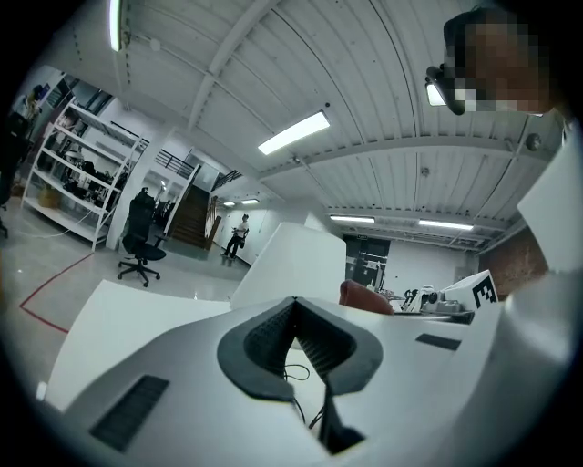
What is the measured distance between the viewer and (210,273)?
2849 mm

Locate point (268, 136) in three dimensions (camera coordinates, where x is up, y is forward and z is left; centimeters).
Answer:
(170.2, 215.1, 42.9)

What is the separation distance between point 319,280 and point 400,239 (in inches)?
183.84

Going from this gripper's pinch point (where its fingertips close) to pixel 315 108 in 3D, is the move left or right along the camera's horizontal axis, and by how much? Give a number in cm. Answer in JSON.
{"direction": "right", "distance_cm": 29.3}

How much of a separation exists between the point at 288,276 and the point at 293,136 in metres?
1.838

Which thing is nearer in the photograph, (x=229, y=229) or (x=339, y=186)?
(x=339, y=186)

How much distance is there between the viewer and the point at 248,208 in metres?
5.584

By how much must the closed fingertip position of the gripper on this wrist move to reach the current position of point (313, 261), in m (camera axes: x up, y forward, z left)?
(0.007, 0.096, -0.025)

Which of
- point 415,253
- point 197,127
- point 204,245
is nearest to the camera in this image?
point 197,127

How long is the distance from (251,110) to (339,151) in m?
1.490

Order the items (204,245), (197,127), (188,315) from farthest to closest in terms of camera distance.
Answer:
(204,245) → (197,127) → (188,315)

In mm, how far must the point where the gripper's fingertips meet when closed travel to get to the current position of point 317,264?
101

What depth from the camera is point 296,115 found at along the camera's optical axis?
159.6 centimetres

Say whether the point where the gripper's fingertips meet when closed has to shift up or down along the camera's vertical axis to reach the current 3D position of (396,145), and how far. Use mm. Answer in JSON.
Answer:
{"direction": "up", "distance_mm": 1152}

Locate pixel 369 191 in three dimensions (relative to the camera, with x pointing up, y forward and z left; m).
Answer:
(0.868, 2.662, -1.656)

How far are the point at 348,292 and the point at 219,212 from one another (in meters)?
6.113

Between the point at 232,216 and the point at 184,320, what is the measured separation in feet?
19.719

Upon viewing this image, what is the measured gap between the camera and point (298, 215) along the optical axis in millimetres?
3809

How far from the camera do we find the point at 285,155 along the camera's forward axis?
2.531m

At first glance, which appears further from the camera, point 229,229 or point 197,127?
point 229,229

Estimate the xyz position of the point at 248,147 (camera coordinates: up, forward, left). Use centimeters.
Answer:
(178.4, 257.0, 93.3)

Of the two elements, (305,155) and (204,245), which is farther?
(204,245)

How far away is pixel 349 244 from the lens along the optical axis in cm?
476.1

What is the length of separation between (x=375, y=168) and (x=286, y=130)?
5.284 feet

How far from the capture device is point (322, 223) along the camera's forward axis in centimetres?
415.6

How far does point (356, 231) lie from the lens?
4.333 metres

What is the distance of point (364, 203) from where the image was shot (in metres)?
3.183
